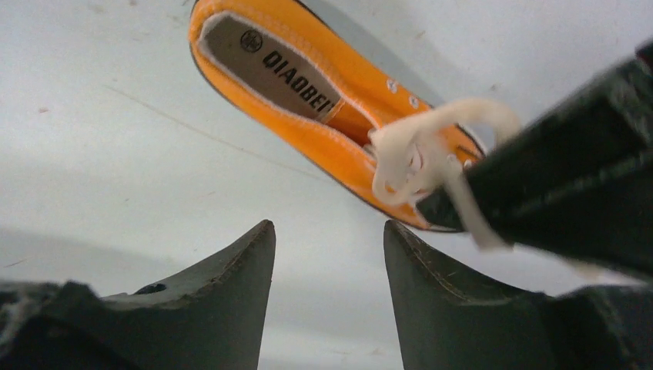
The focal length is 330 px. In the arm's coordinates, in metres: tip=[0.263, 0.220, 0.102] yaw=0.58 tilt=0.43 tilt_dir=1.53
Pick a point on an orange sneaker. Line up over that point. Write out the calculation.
Orange sneaker: at (272, 58)
Going straight down, the gripper lands at: (292, 141)
Error right in the image ≈ -0.011 m
Error up in the image ≈ 0.060 m
Image right, in the arm's axes = (cos(yaw), sin(yaw)) = (cos(0.58), sin(0.58)) = (0.836, 0.548)
Image up, in the arm's axes = (-sin(yaw), cos(yaw)) = (-0.548, 0.836)
Move = error right × image right + error up × image up = -0.011 × (0.836, 0.548) + 0.060 × (-0.548, 0.836) = (-0.042, 0.044) m
Target = tip + move = (0.263, 0.220) + (-0.042, 0.044) = (0.221, 0.264) m
Distance to move = √((-0.042)² + 0.044²) = 0.061 m
Lined up to begin with (within 0.02 m)? 0.061 ≥ 0.02, so no
